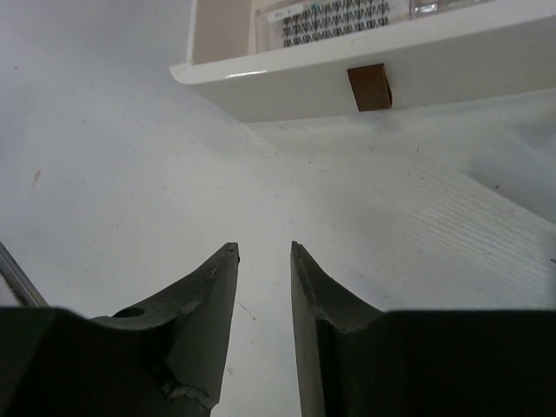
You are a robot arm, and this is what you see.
Width-wise, the brown handle comes in at 21 mm.
